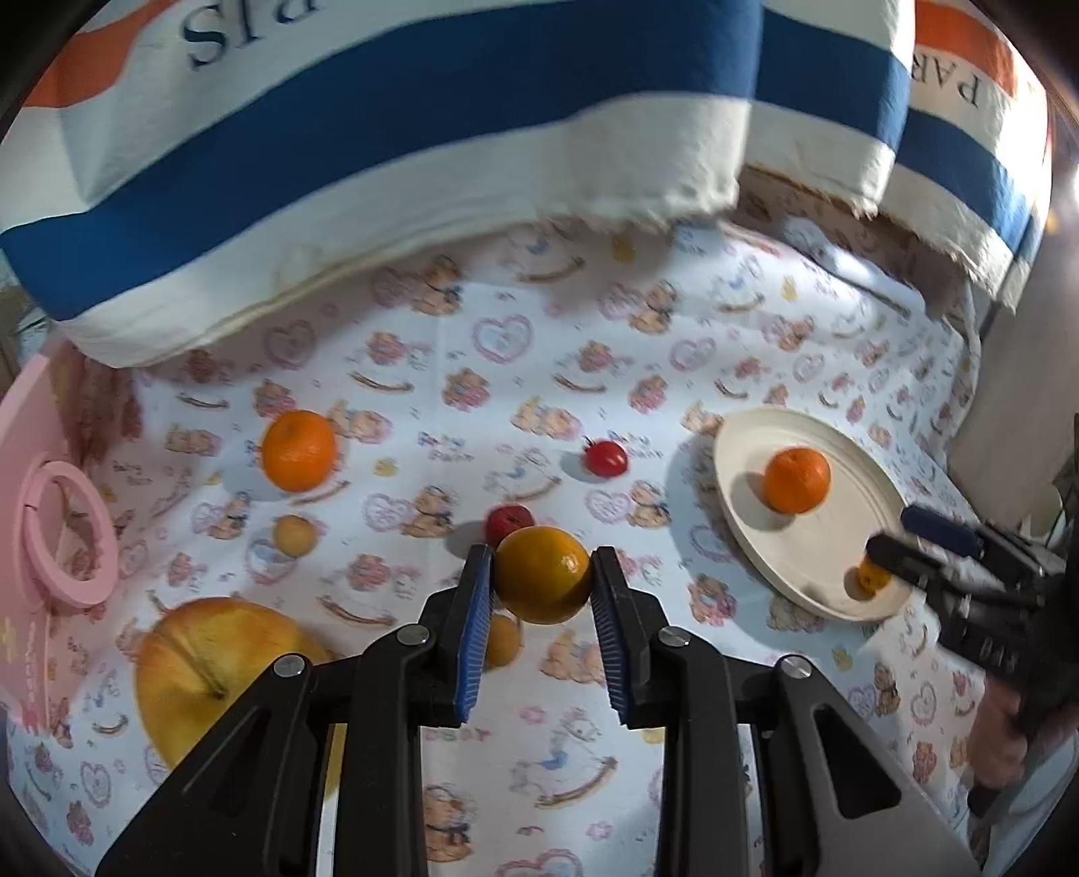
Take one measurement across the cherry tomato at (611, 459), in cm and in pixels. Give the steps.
Physical span ~ 3.0 cm
Edge pixels: (582, 459), (629, 459)
Span in pixels = 629 - 582 = 47 px
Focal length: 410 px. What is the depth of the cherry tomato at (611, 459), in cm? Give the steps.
Distance from the camera = focal length * physical span / span in pixels = 410 * 3.0 / 47 = 26.2 cm
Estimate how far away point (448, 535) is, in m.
0.219
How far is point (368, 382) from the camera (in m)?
0.245
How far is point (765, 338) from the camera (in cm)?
26.8
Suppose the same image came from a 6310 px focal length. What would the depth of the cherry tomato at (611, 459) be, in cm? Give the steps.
Distance from the camera = focal length * physical span / span in pixels = 6310 * 3.0 / 47 = 402.8 cm
